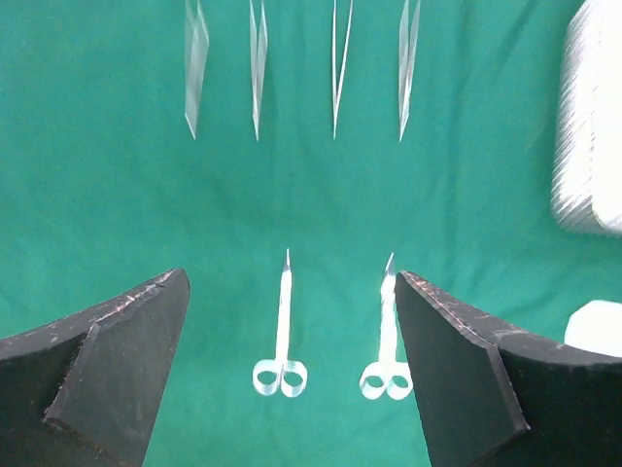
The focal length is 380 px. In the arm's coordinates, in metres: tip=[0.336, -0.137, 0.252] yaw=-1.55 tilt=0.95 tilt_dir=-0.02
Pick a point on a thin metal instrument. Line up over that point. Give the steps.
Thin metal instrument: pixel (337, 88)
Spot straight below the gripper: (287, 269)
Error right in the image ≈ 0.051 m
Error up in the image ≈ 0.189 m
Image right, in the arm's axes = (cos(yaw), sin(yaw)) = (cos(-1.55), sin(-1.55)) = (0.021, -1.000)
Image up, in the arm's axes = (-sin(yaw), cos(yaw)) = (1.000, 0.021)
Move = error right × image right + error up × image up = 0.051 × (0.021, -1.000) + 0.189 × (1.000, 0.021) = (0.190, -0.047) m
New position = tip + move = (0.336, -0.137) + (0.190, -0.047) = (0.526, -0.184) m
Distance to move = √(0.190² + (-0.047)²) = 0.196 m
Lined up before the move (within 0.02 m)? 0.196 ≥ 0.02, so no
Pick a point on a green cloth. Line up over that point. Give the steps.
Green cloth: pixel (115, 199)
Spot straight below the gripper: (287, 269)
Error right in the image ≈ -0.178 m
Error up in the image ≈ 0.071 m
Image right, in the arm's axes = (cos(yaw), sin(yaw)) = (cos(-1.55), sin(-1.55)) = (0.021, -1.000)
Image up, in the arm's axes = (-sin(yaw), cos(yaw)) = (1.000, 0.021)
Move = error right × image right + error up × image up = -0.178 × (0.021, -1.000) + 0.071 × (1.000, 0.021) = (0.067, 0.179) m
New position = tip + move = (0.336, -0.137) + (0.067, 0.179) = (0.403, 0.042) m
Distance to move = √(0.067² + 0.179²) = 0.191 m
Lined up before the move (within 0.02 m)? 0.191 ≥ 0.02, so no
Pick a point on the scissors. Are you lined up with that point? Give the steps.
Scissors: pixel (279, 367)
Spot straight below the gripper: (287, 269)
Error right in the image ≈ -0.008 m
Error up in the image ≈ -0.099 m
Image right, in the arm's axes = (cos(yaw), sin(yaw)) = (cos(-1.55), sin(-1.55)) = (0.021, -1.000)
Image up, in the arm's axes = (-sin(yaw), cos(yaw)) = (1.000, 0.021)
Move = error right × image right + error up × image up = -0.008 × (0.021, -1.000) + (-0.099) × (1.000, 0.021) = (-0.099, 0.006) m
New position = tip + move = (0.336, -0.137) + (-0.099, 0.006) = (0.237, -0.131) m
Distance to move = √((-0.099)² + 0.006²) = 0.099 m
Lined up (within 0.02 m)? 0.099 ≥ 0.02, so no
